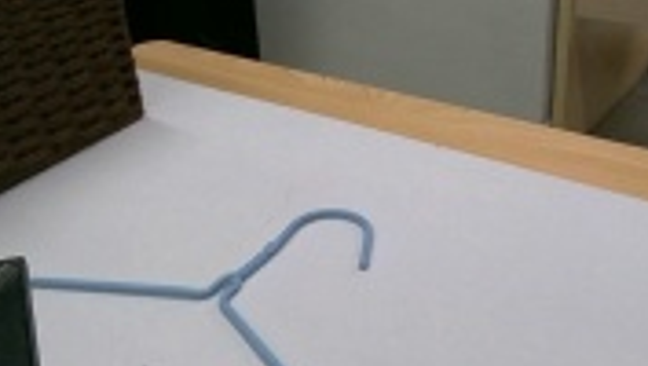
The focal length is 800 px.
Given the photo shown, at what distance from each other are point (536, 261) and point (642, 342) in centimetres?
7.4

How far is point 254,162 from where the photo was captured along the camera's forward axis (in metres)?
0.532

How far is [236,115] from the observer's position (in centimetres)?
60.0

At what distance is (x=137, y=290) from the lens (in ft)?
1.372

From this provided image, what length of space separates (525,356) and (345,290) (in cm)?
9.8

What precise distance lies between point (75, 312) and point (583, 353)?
0.826 ft

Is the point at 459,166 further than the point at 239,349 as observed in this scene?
Yes

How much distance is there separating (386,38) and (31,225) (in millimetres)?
1333

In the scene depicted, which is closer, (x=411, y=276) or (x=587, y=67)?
(x=411, y=276)

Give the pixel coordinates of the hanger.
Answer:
[221, 290]

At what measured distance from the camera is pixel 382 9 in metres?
1.714

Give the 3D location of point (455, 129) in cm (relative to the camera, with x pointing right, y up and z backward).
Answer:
(9.7, 3.8, -58.6)

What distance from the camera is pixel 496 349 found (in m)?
0.355

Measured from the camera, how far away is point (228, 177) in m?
0.519

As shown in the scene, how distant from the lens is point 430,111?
615mm

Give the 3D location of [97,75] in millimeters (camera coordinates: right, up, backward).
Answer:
(-159, 75, -566)

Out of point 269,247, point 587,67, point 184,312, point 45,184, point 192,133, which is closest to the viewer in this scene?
point 184,312

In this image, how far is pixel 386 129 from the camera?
598 mm
